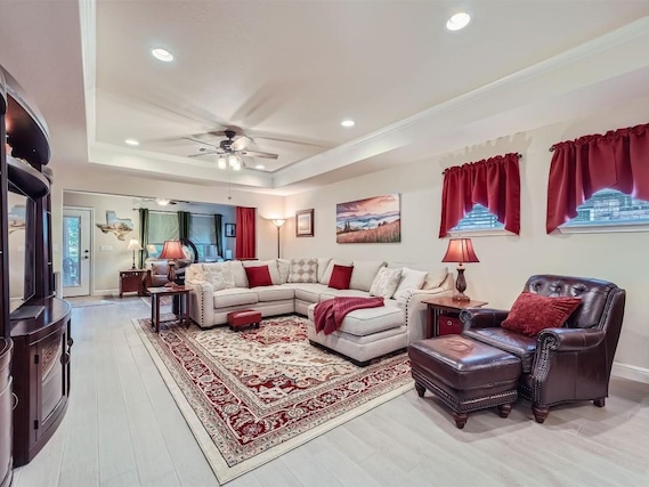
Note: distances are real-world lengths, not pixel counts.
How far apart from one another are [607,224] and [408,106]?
2286 mm

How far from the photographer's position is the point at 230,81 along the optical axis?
304 centimetres

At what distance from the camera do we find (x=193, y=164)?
5.88 meters

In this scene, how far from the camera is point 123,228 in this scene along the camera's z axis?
842cm

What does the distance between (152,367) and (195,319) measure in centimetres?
164

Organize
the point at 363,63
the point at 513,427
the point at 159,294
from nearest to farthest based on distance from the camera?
the point at 513,427 < the point at 363,63 < the point at 159,294

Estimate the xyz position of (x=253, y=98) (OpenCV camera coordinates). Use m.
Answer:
(-0.75, -1.54, 3.38)

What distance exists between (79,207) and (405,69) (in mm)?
8375

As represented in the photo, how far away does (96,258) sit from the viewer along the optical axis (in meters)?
8.06

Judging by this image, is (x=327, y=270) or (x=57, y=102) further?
(x=327, y=270)

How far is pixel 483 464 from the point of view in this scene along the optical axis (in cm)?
176

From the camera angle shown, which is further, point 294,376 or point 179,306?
point 179,306

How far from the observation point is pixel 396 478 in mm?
1665

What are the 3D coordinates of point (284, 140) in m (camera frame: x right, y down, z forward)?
(-0.59, -1.52, 4.70)

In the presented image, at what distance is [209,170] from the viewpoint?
6.10 meters

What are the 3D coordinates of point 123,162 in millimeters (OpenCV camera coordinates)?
(-3236, -1308, 5167)

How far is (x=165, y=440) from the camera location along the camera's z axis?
2001 mm

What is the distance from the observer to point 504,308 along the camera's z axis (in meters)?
3.65

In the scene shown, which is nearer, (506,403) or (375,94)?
(506,403)

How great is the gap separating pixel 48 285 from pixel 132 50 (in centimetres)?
209

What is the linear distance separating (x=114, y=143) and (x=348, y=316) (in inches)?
173

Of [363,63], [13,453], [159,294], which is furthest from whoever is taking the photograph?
[159,294]

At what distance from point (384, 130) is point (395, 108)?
1.91 feet
